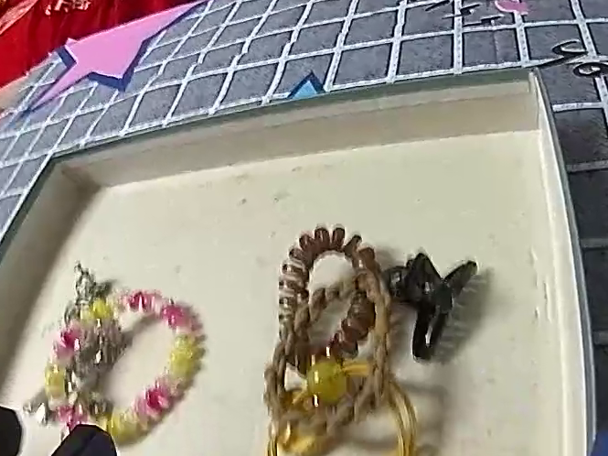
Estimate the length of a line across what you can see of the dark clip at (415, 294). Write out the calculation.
Real size ≈ 2.6 cm
Opposite edges: (386, 279), (449, 312)
Size in the image = sqrt((449 - 386)^2 + (312 - 279)^2) = 71 px
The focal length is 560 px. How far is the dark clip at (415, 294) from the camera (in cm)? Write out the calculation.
Depth = focal length * real size / size in the image = 560 * 2.6 / 71 = 20.5 cm
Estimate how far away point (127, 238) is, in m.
0.292
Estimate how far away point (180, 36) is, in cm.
45.1
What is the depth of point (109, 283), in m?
0.275
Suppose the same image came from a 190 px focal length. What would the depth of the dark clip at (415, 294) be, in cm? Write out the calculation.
Depth = focal length * real size / size in the image = 190 * 2.6 / 71 = 7.0 cm
